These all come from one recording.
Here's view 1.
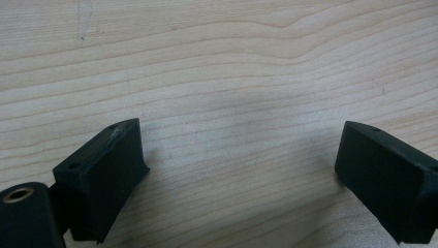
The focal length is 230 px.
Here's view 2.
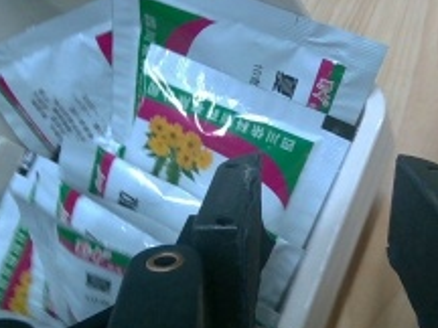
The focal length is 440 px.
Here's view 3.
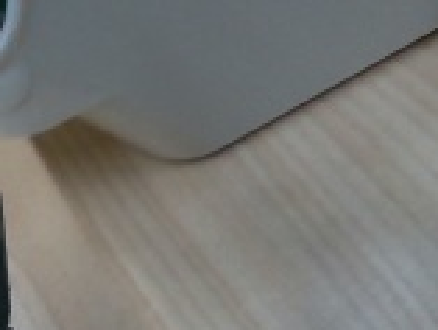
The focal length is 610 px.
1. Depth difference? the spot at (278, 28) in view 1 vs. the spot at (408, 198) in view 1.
approx. 8 cm
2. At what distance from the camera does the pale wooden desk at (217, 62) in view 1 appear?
approx. 13 cm
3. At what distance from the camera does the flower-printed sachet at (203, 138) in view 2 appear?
approx. 14 cm
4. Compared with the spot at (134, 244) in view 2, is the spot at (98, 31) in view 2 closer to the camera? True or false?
false
